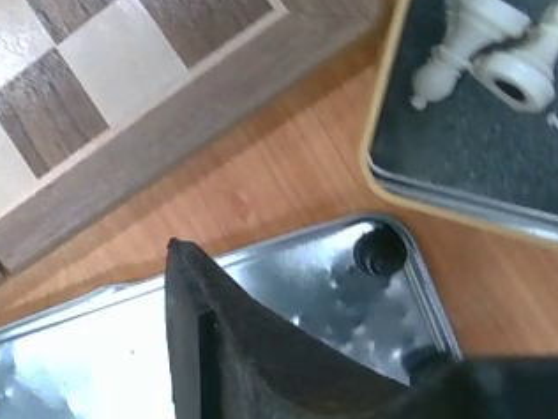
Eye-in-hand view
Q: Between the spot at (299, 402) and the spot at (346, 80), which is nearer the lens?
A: spot at (299, 402)
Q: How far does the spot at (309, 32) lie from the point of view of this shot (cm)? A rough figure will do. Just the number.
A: 22
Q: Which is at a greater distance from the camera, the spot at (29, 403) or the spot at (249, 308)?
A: spot at (29, 403)
